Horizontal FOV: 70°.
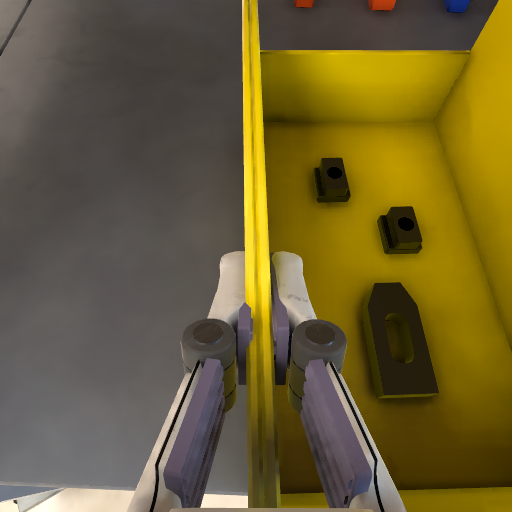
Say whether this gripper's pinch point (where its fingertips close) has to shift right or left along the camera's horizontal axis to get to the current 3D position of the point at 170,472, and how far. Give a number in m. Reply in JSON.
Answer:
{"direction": "left", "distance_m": 0.018}

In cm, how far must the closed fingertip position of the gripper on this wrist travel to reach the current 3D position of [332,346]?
4.4

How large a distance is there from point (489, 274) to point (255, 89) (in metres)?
0.19

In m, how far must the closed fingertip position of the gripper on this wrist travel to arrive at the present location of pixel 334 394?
0.06

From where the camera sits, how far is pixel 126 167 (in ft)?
0.95

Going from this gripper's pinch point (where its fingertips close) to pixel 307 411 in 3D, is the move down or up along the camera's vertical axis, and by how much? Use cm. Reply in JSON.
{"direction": "down", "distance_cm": 2.5}

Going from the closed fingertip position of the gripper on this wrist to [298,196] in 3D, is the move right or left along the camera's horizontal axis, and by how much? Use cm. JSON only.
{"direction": "right", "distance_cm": 3.0}

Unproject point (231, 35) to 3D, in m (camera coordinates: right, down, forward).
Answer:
(-0.025, -0.221, 0.369)

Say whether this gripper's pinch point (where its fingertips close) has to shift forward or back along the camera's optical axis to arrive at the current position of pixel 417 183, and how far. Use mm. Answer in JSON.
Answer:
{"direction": "forward", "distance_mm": 145}

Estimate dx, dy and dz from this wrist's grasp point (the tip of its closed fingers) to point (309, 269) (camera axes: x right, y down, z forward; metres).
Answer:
(0.034, -0.007, 0.110)

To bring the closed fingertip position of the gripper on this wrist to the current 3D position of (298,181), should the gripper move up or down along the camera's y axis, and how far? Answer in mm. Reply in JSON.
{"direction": "up", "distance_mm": 72}

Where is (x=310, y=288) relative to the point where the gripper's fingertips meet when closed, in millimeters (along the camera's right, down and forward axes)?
(34, 5, 104)

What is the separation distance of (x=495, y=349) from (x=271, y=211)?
166 millimetres

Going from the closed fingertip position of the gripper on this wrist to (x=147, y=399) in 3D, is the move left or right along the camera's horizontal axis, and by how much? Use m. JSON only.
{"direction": "left", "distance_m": 0.064}

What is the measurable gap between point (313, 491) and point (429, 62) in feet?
0.94

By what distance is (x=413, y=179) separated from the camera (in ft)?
0.93

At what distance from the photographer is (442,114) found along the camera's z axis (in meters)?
0.30

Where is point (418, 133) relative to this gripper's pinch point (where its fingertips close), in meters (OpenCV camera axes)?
(0.133, -0.117, 0.169)

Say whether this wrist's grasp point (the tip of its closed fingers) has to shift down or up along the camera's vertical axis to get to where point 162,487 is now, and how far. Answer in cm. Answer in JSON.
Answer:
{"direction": "down", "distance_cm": 2.9}

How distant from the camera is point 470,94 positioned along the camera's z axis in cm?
26.0
